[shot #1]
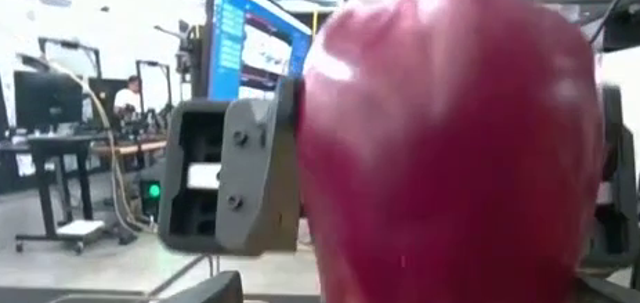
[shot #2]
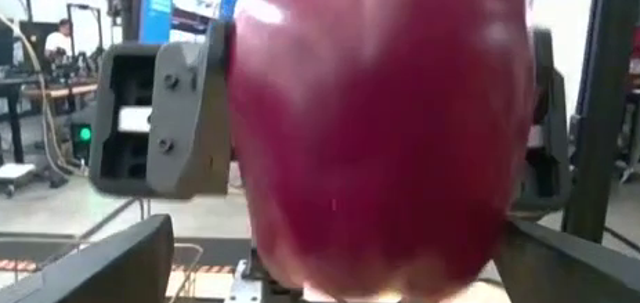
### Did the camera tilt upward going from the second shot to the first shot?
yes

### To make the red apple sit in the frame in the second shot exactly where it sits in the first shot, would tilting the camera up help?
yes

